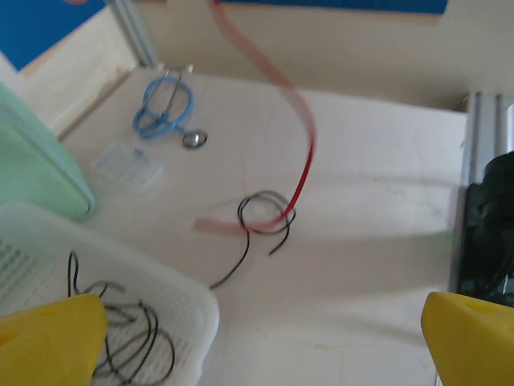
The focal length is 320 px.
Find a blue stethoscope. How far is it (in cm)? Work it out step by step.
Pixel: (159, 126)
Edge pixels: (134, 119), (192, 107)
Span in pixels = √((192 − 134)² + (119 − 107)²) = 59 px
True span ≈ 12.1 cm
Depth = focal length × true span ÷ span in pixels = 320 × 12.1 ÷ 59 = 65.6 cm
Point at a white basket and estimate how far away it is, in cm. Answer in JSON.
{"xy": [38, 239], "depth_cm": 42.3}
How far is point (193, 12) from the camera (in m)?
0.657
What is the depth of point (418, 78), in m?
0.574
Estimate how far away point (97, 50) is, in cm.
69.3
